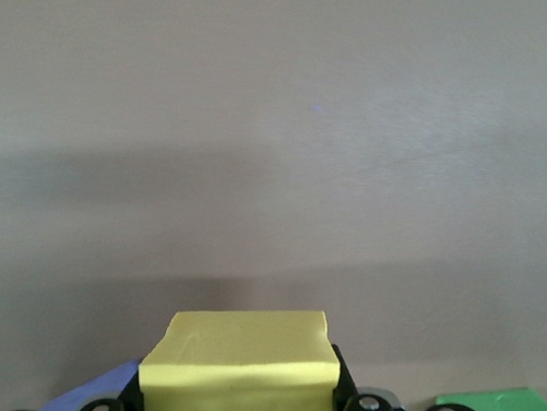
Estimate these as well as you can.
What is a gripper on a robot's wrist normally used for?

Grasping and moving things

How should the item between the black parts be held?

Hold it gently but firmly by its sides so it is not crushed or dropped.

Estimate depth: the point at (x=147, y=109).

23.7 cm

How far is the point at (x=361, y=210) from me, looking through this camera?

24.9 cm

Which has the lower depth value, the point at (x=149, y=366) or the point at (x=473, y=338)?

The point at (x=149, y=366)

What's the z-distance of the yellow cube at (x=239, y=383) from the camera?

12.3 cm

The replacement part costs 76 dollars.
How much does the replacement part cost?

The replacement part costs 76 dollars.

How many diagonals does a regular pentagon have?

A regular pentagon has five diagonals.

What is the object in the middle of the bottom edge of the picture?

It is a yellow block.

